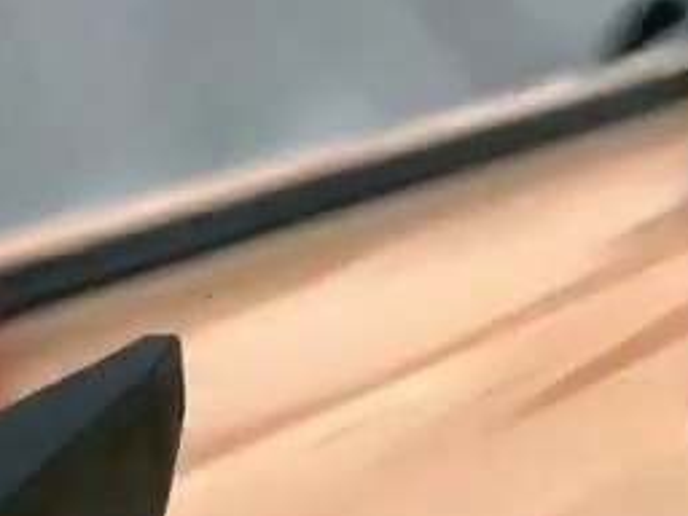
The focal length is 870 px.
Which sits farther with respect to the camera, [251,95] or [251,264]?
[251,95]

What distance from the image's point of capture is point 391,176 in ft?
1.642

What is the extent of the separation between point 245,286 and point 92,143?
120.5cm

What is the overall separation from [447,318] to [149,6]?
1.503 m

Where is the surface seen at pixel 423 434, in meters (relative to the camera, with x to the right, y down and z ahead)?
(0.038, 0.084, 0.419)

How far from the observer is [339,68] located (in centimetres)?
181.3

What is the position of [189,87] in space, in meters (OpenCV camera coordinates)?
(-0.295, -0.329, 1.686)

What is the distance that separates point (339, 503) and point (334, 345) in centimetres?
8.0

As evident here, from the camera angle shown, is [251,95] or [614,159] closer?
[614,159]

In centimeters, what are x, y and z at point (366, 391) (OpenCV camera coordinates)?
(1.2, 6.4, 42.5)

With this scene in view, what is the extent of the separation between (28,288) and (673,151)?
16.38 inches

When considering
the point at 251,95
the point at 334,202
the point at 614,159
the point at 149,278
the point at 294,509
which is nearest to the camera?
the point at 294,509

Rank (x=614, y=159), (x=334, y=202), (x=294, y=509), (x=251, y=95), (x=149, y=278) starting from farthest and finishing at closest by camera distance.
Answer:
1. (x=251, y=95)
2. (x=614, y=159)
3. (x=334, y=202)
4. (x=149, y=278)
5. (x=294, y=509)

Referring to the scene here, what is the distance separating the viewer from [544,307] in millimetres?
480

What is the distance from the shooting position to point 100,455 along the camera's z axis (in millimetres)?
83

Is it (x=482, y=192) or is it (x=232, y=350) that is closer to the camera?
(x=232, y=350)

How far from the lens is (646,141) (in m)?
0.579

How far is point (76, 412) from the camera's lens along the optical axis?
3.27 inches

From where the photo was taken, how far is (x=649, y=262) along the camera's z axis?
0.517 m

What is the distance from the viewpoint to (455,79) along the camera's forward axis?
1.880 m

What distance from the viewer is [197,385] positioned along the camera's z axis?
1.332 feet

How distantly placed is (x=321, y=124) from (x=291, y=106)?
7.0 centimetres

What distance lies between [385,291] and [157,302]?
117 mm
